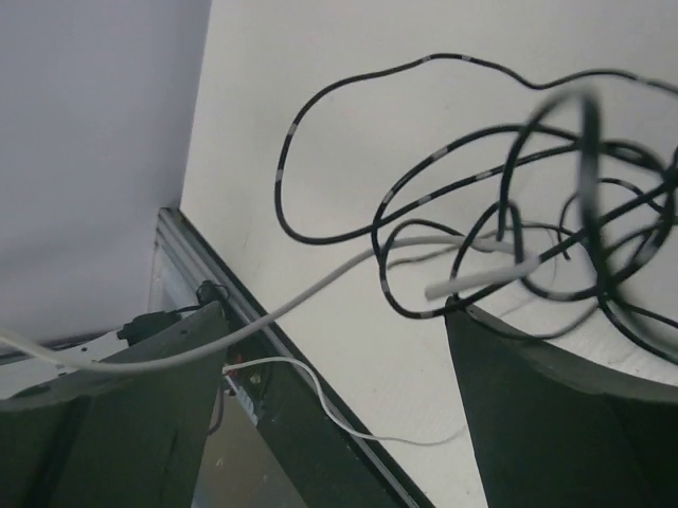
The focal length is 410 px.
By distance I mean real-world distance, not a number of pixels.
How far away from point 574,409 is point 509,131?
9.92 inches

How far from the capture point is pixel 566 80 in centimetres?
25.2

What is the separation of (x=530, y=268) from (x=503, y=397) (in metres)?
0.20

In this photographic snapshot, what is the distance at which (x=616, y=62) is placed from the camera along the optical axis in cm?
23.3

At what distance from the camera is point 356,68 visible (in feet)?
1.24

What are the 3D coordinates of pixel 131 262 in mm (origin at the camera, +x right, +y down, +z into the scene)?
(-395, 6, 779)

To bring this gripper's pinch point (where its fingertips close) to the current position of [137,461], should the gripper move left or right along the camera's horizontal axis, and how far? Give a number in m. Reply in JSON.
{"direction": "left", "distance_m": 0.040}

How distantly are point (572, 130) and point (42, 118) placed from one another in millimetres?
648

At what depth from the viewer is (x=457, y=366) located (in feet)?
0.46

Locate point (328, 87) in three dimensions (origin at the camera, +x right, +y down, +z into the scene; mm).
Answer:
(-11, -169, 404)

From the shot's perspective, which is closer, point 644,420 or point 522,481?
point 644,420

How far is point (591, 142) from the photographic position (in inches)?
9.68

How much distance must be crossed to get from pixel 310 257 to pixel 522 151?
244mm

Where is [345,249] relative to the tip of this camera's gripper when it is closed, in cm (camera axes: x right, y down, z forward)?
(0.7, -2.8, 26.1)

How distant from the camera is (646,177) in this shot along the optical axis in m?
0.23

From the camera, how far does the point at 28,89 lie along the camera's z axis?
1.770 feet

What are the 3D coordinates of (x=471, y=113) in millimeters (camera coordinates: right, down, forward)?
(96, -107, 300)

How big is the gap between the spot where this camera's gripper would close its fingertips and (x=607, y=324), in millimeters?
193

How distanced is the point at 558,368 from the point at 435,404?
286 mm

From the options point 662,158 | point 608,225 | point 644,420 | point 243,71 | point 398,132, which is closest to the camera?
point 644,420

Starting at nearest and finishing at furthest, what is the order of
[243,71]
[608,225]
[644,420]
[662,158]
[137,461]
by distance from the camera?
[644,420]
[137,461]
[662,158]
[608,225]
[243,71]

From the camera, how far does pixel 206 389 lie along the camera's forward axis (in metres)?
0.12

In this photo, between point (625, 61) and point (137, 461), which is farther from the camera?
point (625, 61)

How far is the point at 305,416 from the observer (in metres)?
0.48

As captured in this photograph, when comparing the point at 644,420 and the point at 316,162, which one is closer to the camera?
the point at 644,420

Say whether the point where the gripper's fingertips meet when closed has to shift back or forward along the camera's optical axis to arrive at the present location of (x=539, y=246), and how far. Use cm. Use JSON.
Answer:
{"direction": "forward", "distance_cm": 12.5}

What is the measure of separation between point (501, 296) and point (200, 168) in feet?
1.61
